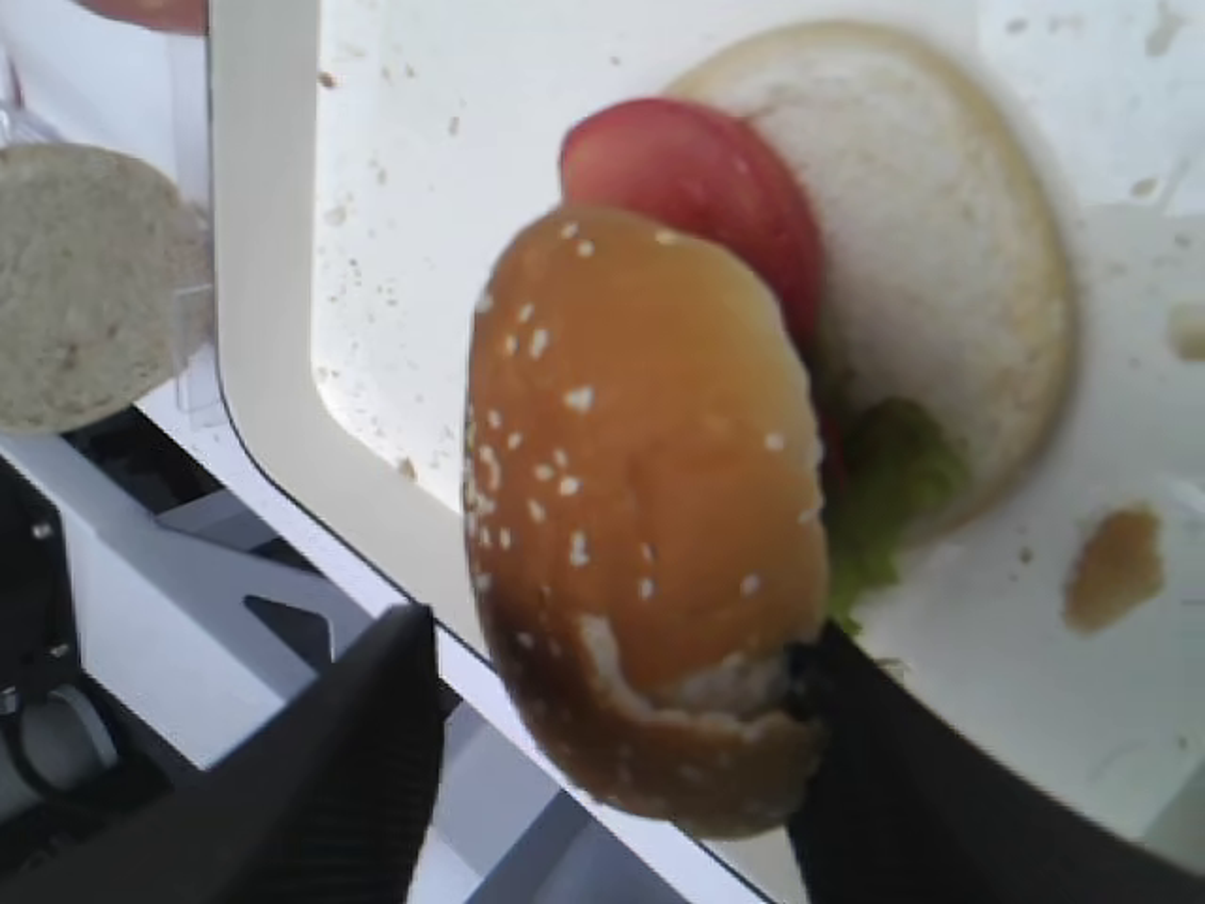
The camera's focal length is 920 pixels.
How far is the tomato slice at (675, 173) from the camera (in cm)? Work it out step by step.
Actual span ≈ 4.7 cm
Endpoints: (590, 118), (821, 269)
Span in pixels = √((821 - 590)² + (269 - 118)²) = 276 px
Distance = focal length × actual span / span in pixels = 920 × 4.7 / 276 = 15.7 cm
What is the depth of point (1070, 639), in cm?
15.1
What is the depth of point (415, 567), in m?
0.239
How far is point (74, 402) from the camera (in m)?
0.271
